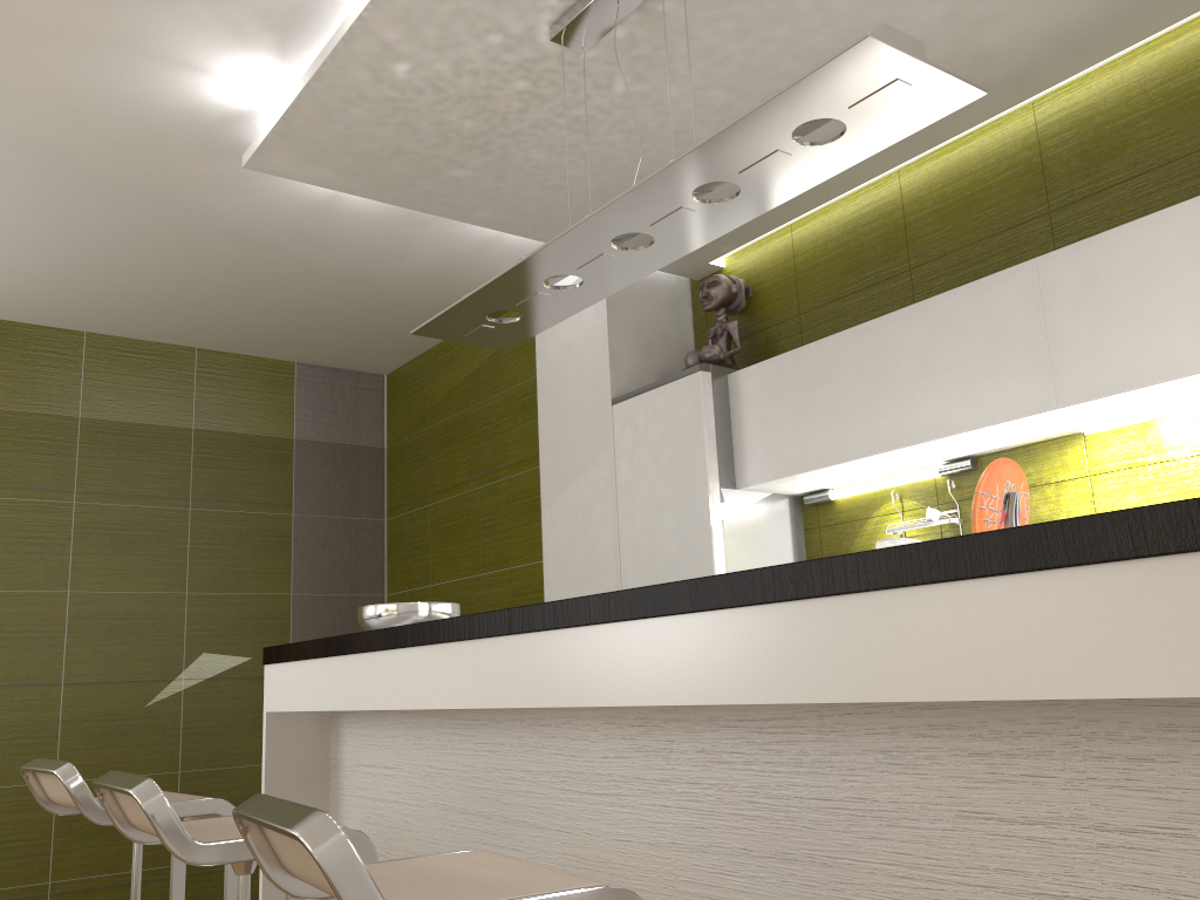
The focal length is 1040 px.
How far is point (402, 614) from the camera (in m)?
3.134
